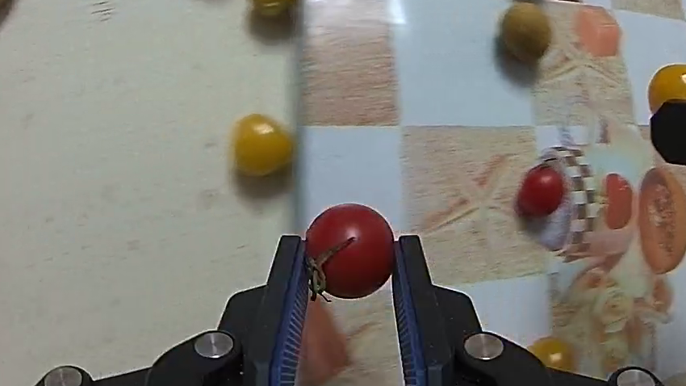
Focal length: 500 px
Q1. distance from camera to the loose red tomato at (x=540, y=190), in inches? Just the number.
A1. 7.6

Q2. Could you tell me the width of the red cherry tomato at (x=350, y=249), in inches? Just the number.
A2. 0.8

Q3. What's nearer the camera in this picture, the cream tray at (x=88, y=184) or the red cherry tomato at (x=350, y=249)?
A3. red cherry tomato

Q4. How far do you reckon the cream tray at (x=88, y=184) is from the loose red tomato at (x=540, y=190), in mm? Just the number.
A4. 181

